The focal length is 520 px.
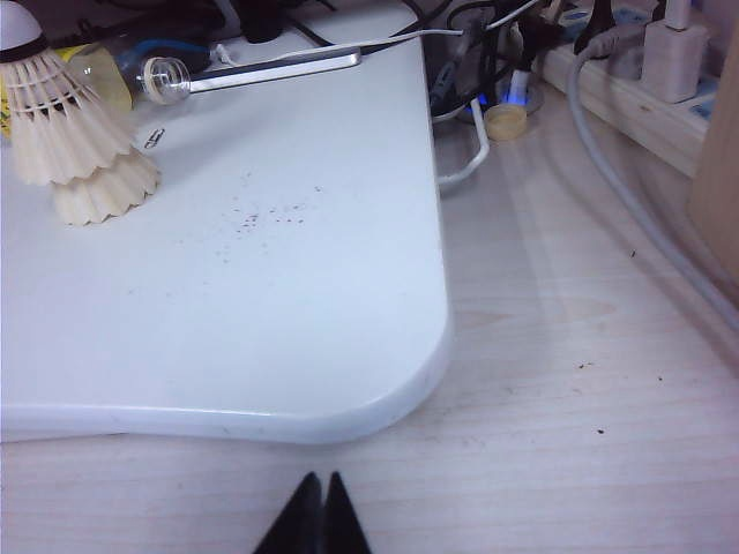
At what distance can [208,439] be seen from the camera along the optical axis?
25.0 cm

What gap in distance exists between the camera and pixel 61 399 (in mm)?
208

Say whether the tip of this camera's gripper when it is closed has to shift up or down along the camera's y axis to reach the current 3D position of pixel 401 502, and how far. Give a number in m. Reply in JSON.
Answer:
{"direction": "down", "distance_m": 0.054}

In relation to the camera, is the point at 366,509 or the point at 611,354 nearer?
the point at 366,509

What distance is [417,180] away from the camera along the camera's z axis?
274mm

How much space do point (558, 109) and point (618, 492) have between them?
311 mm

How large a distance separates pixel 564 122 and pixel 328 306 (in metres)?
0.28

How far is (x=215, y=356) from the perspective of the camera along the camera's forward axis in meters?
0.21

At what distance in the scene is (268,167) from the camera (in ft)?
1.04

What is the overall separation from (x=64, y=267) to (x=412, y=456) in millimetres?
204

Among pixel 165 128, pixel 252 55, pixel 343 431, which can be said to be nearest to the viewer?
pixel 343 431

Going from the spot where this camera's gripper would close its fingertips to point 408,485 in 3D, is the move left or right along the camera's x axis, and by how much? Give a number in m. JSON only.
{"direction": "right", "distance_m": 0.022}

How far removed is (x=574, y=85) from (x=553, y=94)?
7.4 cm

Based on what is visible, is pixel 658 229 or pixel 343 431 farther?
pixel 658 229

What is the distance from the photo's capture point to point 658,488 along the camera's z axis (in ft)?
0.65

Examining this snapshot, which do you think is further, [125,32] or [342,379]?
[125,32]

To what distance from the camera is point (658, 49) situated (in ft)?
1.05

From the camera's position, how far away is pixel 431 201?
258 mm

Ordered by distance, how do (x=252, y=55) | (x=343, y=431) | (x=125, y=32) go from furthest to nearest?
1. (x=252, y=55)
2. (x=125, y=32)
3. (x=343, y=431)

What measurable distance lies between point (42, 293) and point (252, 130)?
0.17 meters

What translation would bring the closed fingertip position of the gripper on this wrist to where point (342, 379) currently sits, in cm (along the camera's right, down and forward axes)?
(-0.3, 0.0, 9.4)

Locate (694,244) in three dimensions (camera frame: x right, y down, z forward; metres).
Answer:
(0.171, -0.017, 0.284)

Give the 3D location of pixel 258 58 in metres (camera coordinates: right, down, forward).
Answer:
(-0.104, -0.191, 0.465)

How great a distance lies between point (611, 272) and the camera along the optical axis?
280 millimetres

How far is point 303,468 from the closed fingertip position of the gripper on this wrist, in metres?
0.14

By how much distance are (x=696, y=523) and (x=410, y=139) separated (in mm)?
227

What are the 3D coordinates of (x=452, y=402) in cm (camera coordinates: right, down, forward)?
(3.5, 5.8, 24.1)
